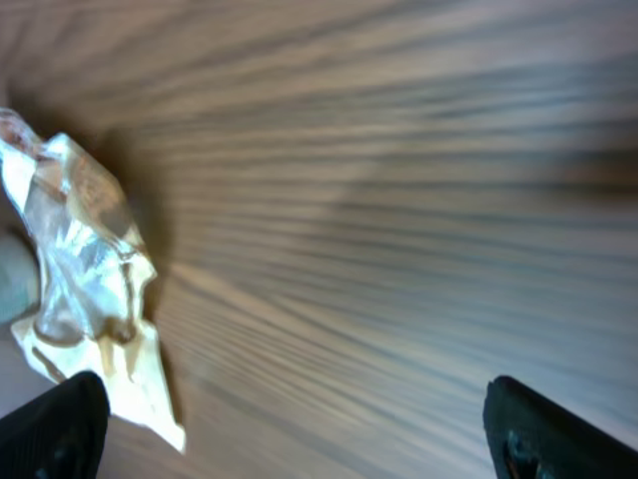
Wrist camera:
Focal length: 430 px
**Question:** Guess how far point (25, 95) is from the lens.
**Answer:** 24.2 cm.

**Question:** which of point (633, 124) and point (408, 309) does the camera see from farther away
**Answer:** Point (408, 309).

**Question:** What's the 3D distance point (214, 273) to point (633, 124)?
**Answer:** 16.8 cm.

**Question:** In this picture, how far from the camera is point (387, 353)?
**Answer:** 16.9 cm.

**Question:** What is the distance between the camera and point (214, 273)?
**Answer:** 20.7 cm.

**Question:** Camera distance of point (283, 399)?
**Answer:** 21.3 cm.

